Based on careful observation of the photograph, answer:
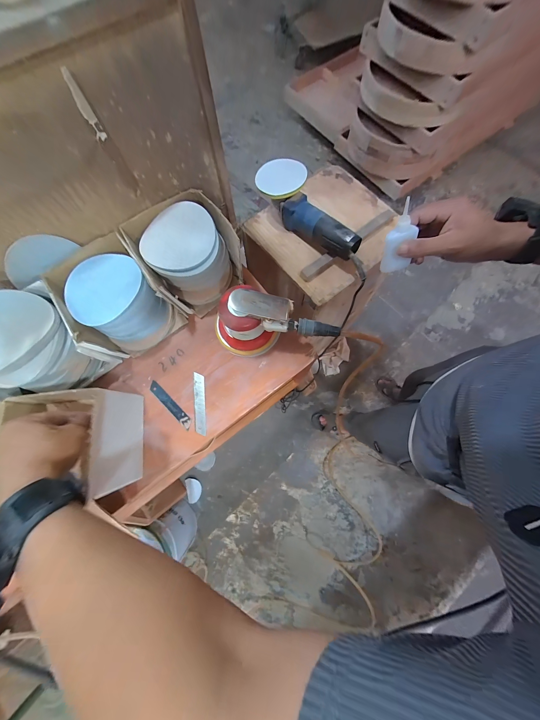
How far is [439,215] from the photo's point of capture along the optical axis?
0.31m

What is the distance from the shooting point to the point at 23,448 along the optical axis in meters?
0.23

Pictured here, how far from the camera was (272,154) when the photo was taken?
175.7cm

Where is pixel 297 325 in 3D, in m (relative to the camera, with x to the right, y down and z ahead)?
(0.041, -0.052, 0.348)

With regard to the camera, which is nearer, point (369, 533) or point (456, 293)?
point (369, 533)

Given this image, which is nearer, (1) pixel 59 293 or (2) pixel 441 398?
(1) pixel 59 293

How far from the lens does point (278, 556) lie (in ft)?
3.67

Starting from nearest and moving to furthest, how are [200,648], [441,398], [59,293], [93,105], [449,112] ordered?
1. [200,648]
2. [93,105]
3. [59,293]
4. [441,398]
5. [449,112]

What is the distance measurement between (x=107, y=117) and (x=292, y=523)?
56.72 inches

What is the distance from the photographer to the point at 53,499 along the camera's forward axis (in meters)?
0.19

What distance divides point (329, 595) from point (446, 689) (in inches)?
53.49

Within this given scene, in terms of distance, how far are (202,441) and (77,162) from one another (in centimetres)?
41.6

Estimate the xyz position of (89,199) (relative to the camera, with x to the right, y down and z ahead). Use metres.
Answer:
(-0.260, -0.232, 0.337)

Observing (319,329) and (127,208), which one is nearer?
(319,329)

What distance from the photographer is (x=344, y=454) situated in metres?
1.23

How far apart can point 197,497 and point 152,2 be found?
1445 millimetres

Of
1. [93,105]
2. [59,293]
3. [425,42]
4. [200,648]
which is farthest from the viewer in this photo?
[425,42]

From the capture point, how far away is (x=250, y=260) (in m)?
0.99

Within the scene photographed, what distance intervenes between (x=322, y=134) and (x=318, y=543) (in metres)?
2.71

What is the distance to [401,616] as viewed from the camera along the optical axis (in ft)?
3.38

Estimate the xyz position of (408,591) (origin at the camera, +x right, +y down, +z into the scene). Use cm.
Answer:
(63.6, 106.1, 107.1)

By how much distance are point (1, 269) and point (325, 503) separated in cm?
136.7

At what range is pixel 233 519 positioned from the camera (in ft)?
3.82
